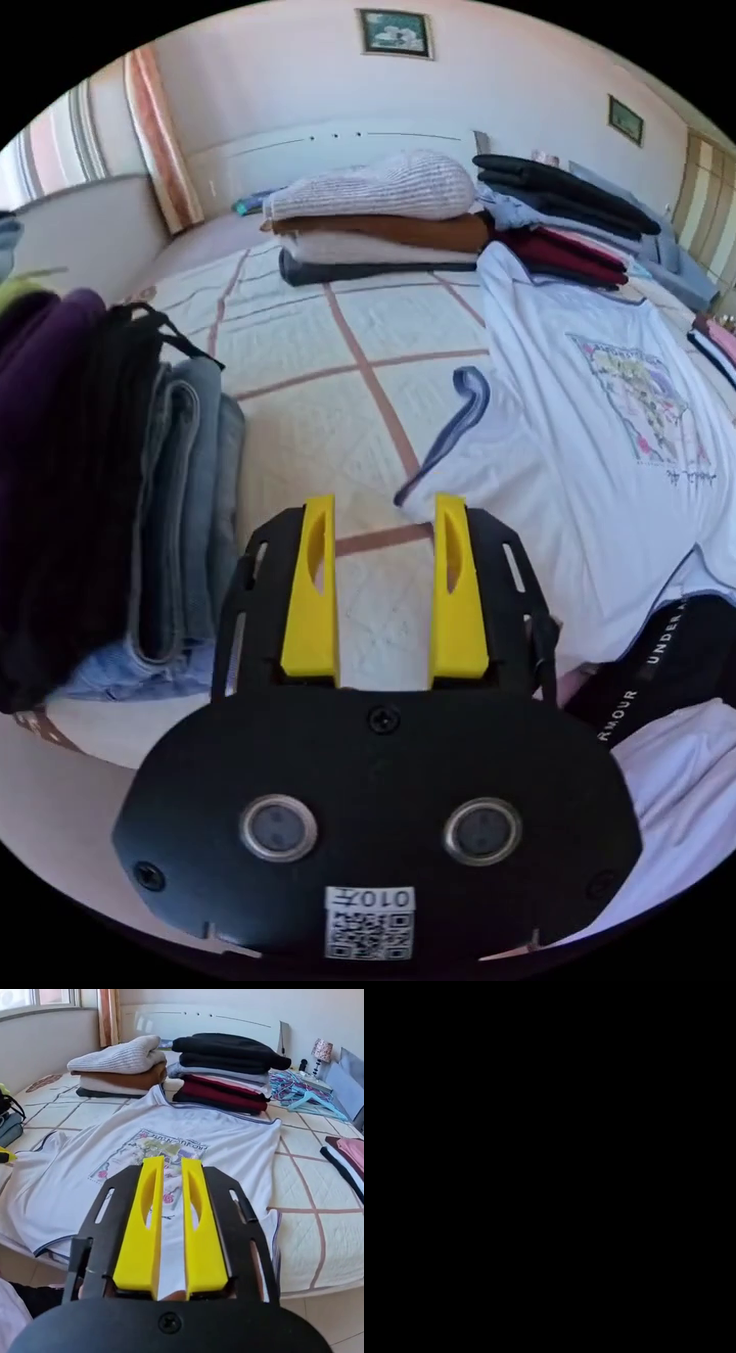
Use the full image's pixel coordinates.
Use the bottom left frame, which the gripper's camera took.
Comparing the white short-sleeve shirt @ (208, 1146) with pixel (250, 1192), the object at greater depth is the white short-sleeve shirt @ (208, 1146).
The direct distance between the white short-sleeve shirt @ (208, 1146) and pixel (277, 1166) works out to 18.5 centimetres.
The nearer to the camera, of pixel (73, 1267) and pixel (102, 1038), is pixel (73, 1267).
Pixel (277, 1166) sits 44.5 centimetres from the camera.
From the look of it, pixel (99, 1074) is 62.6 centimetres from the camera.
distance from pixel (102, 1038) to pixel (216, 1265) is roughly 223.6 centimetres
In this photo, of pixel (216, 1265) and pixel (101, 1168), the more distant one is pixel (101, 1168).
